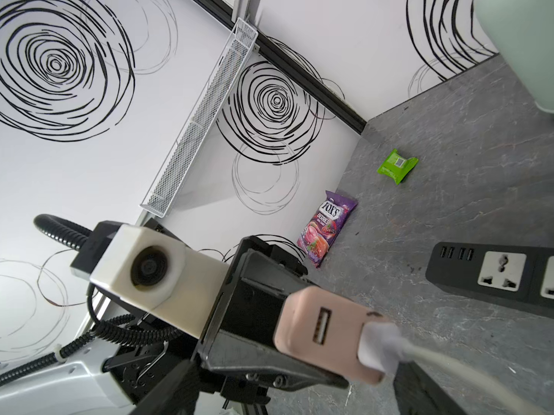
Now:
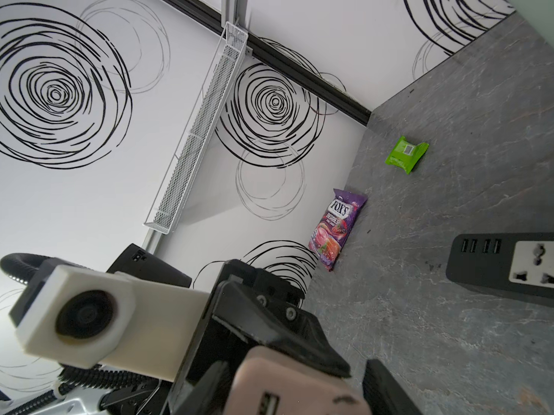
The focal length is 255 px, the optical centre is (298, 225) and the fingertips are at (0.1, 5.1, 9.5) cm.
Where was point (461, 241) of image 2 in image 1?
[441, 248]
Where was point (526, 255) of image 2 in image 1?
[493, 263]
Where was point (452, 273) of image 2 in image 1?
[430, 275]
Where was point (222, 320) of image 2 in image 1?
[251, 280]
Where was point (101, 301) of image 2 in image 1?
[158, 257]
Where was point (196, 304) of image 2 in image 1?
[220, 272]
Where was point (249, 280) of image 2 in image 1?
[266, 253]
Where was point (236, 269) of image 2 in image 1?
[254, 244]
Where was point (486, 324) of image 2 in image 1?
[455, 321]
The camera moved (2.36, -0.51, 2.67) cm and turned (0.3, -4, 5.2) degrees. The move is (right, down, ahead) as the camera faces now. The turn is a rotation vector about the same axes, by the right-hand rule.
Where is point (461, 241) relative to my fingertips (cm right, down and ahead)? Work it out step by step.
Match in image 1: (441, 248)
Lens distortion: small
Without the rotation = (441, 248) rotated by (-0.3, 4, -5.2) degrees = (467, 236)
Shift in x = 467 − 461 = 6 px, too small to triangulate
Estimated depth ≈ 26.3 cm
Right of the camera ≈ 16.9 cm
Down from the camera ≈ 1.5 cm
From the fingertips = (right, down, depth) − fingertips = (16.9, 1.5, 26.3) − (0.1, 5.1, 9.5) = (16.8, -3.6, 16.8) cm
Would the fingertips close on that exact spot? no
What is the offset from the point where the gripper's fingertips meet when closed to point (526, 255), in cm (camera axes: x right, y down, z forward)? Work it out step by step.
Match in image 1: (493, 263)
Lens distortion: small
Without the rotation = (493, 263) rotated by (-0.3, 4, -5.2) degrees = (526, 247)
Shift in y = 247 − 255 = -8 px, too small to triangulate
Estimated depth ≈ 20.6 cm
Right of the camera = (x − centre x) × depth / focal length = (526 − 298) × 20.6 / 255 = 18.4 cm
Down from the camera = (y − centre y) × depth / focal length = (255 − 225) × 20.6 / 255 = 2.4 cm
From the fingertips = (right, down, depth) − fingertips = (18.4, 2.4, 20.6) − (0.1, 5.1, 9.5) = (18.3, -2.7, 11.1) cm
Would the fingertips close on that exact spot? no
